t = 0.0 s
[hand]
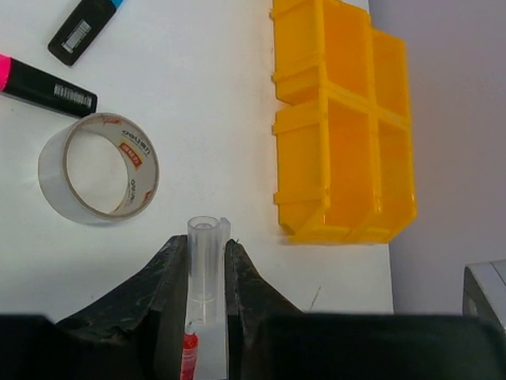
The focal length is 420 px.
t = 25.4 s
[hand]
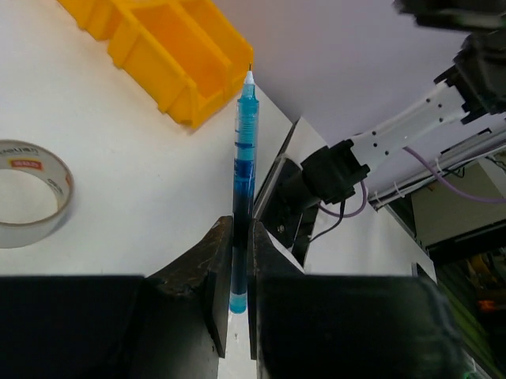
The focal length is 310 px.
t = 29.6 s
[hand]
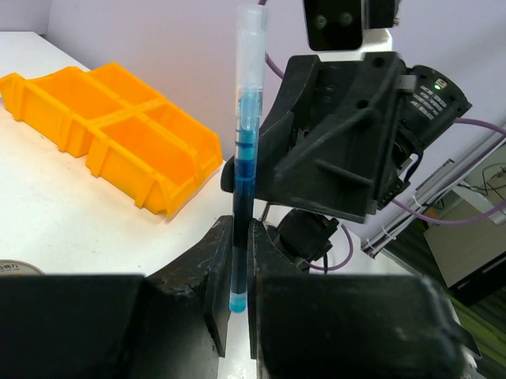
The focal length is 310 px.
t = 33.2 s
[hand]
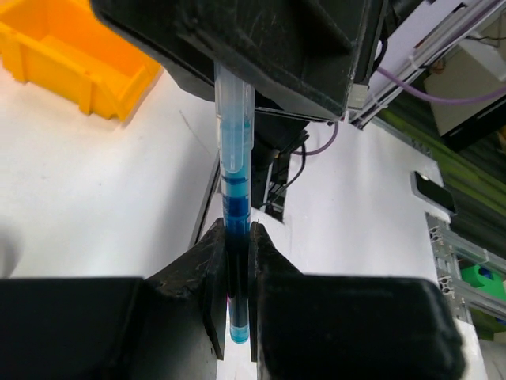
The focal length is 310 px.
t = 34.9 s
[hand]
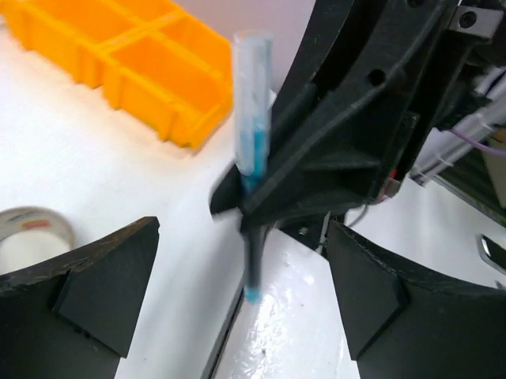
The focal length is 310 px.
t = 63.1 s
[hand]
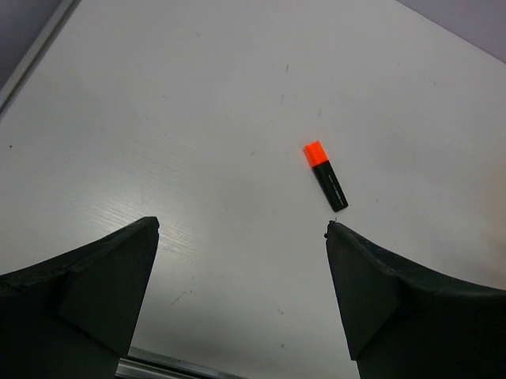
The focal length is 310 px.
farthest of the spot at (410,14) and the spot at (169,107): the spot at (410,14)
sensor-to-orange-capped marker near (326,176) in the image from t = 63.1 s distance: 435 mm
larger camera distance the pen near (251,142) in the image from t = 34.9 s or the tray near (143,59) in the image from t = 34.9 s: the tray
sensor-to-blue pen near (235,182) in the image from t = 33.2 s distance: 101 mm
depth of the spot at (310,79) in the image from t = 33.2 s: 99 mm
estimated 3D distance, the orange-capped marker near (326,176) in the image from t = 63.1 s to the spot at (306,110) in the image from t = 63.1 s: 110 mm
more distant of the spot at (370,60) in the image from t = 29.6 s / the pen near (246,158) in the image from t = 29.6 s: the spot at (370,60) in the image from t = 29.6 s
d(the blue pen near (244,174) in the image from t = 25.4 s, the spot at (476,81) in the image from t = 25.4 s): 267 mm
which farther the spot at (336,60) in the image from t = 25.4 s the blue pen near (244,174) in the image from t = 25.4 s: the spot at (336,60) in the image from t = 25.4 s
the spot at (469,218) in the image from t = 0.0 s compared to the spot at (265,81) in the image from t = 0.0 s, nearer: the spot at (265,81) in the image from t = 0.0 s
